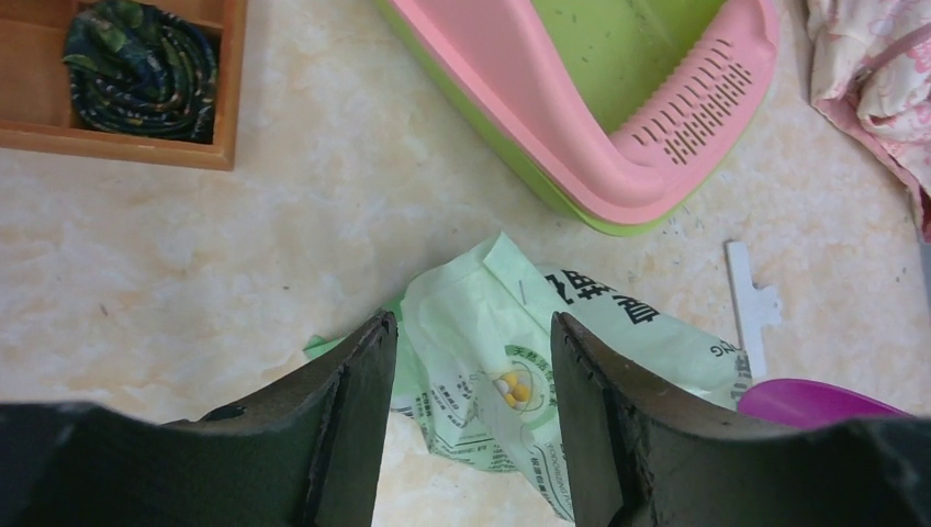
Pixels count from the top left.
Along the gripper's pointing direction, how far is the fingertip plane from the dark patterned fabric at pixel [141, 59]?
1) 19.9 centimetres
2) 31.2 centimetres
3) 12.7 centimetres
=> 1
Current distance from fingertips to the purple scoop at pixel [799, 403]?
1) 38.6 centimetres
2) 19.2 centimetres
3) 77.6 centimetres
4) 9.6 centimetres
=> 2
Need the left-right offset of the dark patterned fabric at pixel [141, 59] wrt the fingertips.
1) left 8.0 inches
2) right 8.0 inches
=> 1
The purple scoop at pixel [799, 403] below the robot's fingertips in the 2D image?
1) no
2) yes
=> 2
